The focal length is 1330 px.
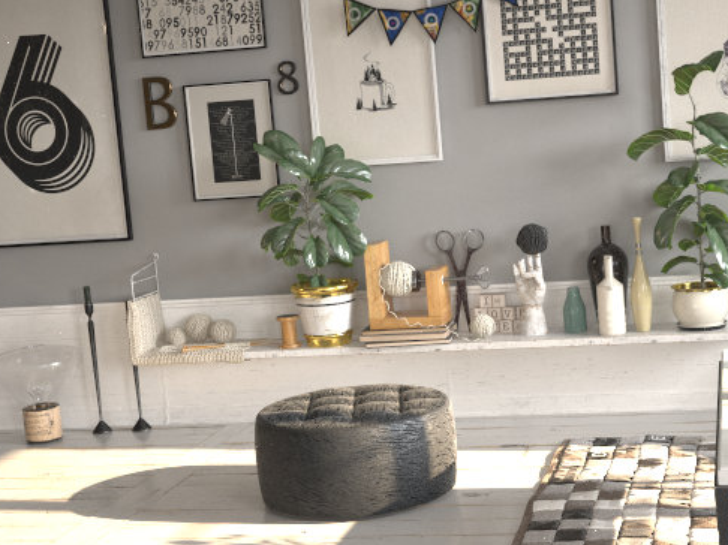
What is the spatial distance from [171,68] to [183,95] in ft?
0.46

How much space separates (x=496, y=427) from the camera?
226 inches

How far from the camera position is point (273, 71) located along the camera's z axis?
6032 millimetres

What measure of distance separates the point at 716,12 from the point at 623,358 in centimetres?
155

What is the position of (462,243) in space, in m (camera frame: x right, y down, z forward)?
(0.44, -0.13, 5.90)

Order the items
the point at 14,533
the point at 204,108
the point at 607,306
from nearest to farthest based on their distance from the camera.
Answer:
the point at 14,533
the point at 607,306
the point at 204,108

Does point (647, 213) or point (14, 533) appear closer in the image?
point (14, 533)

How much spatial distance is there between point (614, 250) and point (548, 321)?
48 cm

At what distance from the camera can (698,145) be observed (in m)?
5.54

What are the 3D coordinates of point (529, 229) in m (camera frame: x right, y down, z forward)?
(0.71, -0.18, 5.60)

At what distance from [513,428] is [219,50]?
2.15m

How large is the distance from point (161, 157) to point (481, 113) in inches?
59.8

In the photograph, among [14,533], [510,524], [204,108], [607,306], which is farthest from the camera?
[204,108]

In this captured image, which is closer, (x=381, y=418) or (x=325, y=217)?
(x=381, y=418)

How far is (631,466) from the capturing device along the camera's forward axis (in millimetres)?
4882

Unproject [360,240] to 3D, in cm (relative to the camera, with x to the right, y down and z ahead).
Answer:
(-1, -14, 571)

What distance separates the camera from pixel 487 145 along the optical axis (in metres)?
5.81

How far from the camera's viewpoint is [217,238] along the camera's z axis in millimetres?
6212

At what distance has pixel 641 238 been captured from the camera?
18.6ft

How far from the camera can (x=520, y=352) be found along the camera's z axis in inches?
232

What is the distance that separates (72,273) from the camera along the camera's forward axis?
643 centimetres

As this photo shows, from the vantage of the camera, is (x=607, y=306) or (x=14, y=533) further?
(x=607, y=306)

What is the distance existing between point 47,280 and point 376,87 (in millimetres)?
1870
